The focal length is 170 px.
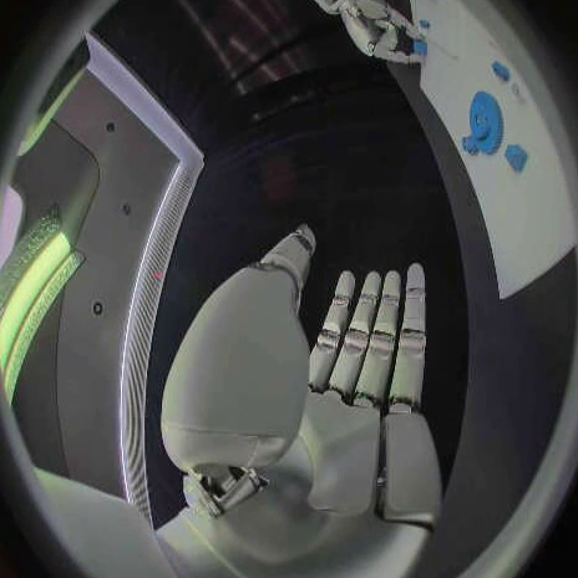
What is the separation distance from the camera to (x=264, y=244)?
2.533 ft

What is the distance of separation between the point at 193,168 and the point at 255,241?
1143mm

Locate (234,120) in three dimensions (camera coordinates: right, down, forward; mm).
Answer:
(-473, -1177, 1140)

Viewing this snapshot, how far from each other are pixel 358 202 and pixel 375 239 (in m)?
0.160

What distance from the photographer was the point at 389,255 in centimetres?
51.9

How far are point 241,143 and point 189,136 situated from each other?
0.502 meters

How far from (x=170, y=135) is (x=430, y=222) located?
1.772 m

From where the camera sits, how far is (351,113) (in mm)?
771

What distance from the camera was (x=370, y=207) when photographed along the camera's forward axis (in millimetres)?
596

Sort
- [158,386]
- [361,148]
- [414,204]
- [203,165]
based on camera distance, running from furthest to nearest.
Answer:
[203,165]
[158,386]
[361,148]
[414,204]

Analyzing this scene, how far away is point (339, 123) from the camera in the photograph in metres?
0.785

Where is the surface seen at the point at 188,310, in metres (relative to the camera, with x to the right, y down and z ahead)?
(-0.606, 0.103, 0.906)

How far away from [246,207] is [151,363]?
116.7 cm

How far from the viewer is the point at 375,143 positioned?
65.6 cm

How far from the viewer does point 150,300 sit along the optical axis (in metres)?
1.047

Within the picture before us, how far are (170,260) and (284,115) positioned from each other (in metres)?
1.294

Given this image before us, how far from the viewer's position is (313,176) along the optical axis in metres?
0.756

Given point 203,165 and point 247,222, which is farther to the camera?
point 203,165

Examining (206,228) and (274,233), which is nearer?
(274,233)

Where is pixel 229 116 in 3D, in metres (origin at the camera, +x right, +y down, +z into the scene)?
(-0.508, -1.185, 1.101)

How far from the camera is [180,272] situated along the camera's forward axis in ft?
3.448

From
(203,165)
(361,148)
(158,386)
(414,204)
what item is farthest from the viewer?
(203,165)

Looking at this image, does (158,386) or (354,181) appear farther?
(158,386)
